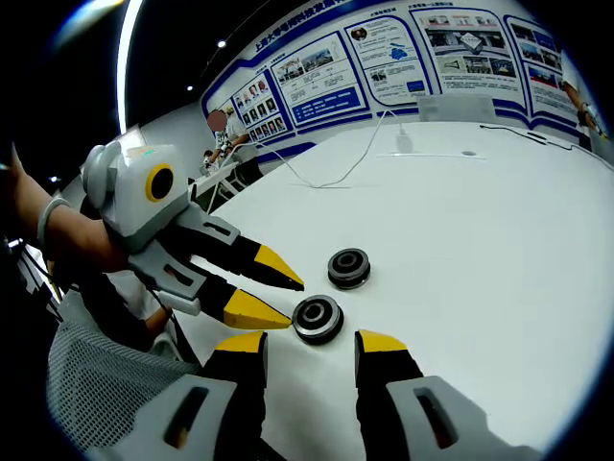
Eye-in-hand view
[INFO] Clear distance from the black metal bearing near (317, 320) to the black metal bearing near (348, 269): 2.3 centimetres
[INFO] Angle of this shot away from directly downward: 60 degrees
